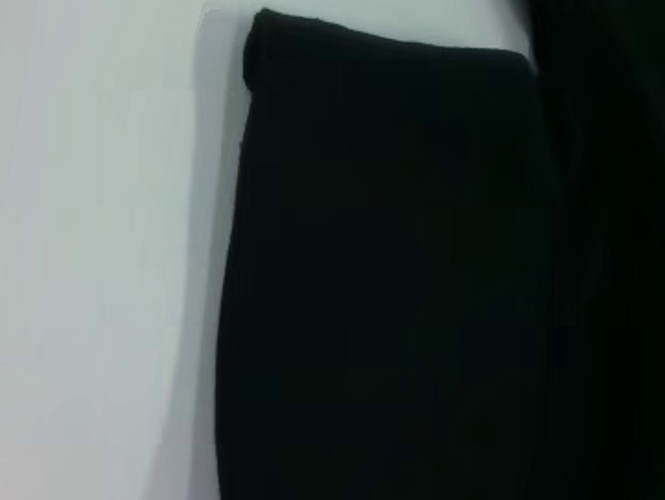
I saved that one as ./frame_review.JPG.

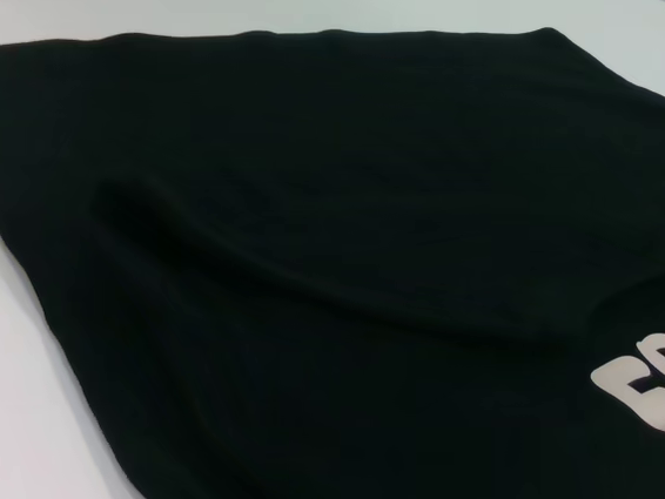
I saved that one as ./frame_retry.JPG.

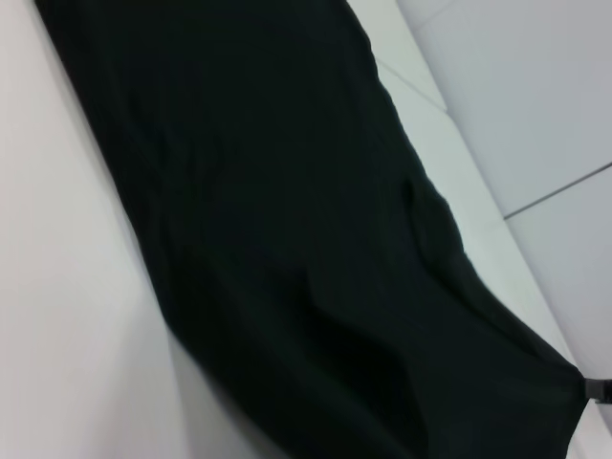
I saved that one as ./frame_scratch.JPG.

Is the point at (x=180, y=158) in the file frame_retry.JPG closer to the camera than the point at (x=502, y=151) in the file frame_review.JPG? No
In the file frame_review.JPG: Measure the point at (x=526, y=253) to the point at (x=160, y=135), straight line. 89 millimetres
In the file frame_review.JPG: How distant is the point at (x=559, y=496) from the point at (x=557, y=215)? 65 millimetres
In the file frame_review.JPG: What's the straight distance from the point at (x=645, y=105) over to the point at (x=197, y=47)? 113 millimetres
